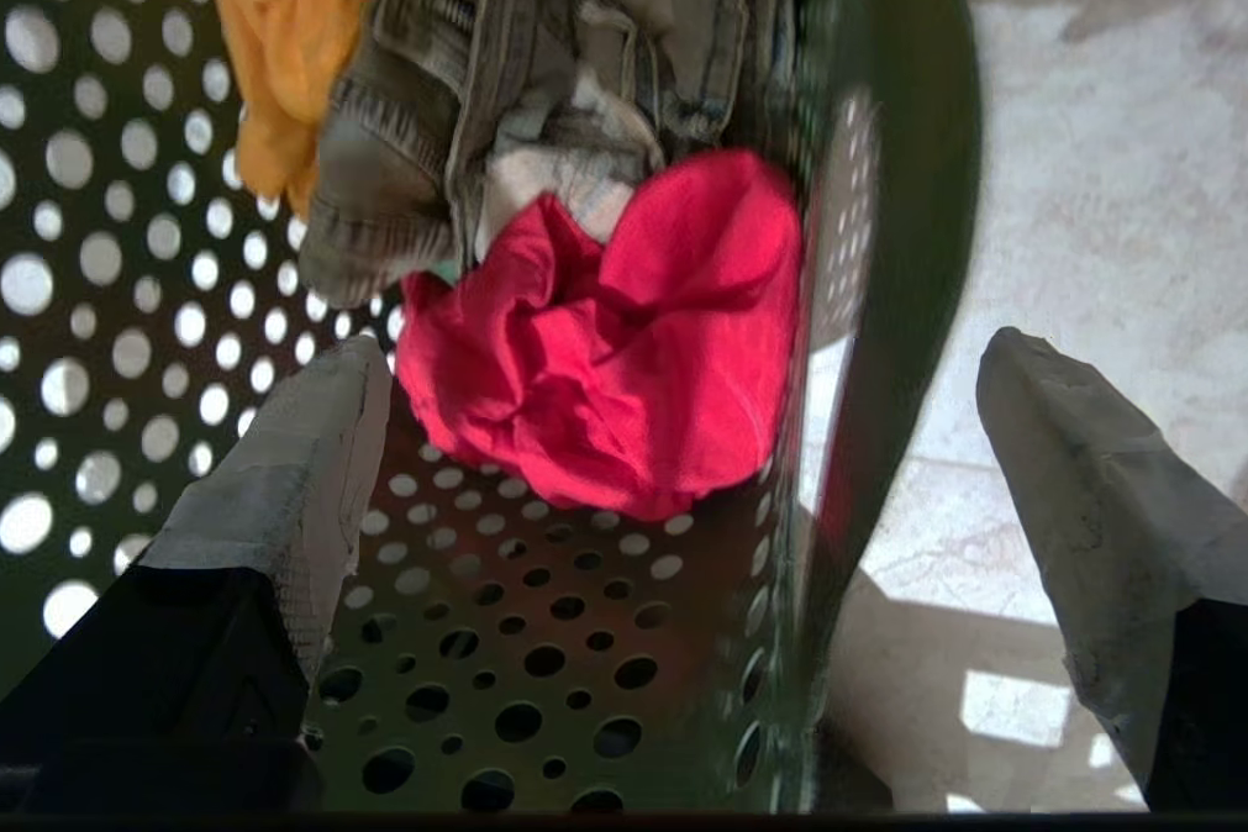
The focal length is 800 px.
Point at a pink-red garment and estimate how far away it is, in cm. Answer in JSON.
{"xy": [591, 367], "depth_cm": 35.3}
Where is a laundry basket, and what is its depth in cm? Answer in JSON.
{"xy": [574, 667], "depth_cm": 31.9}
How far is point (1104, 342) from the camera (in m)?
0.430
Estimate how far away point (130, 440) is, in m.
0.311
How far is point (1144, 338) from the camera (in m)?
0.425
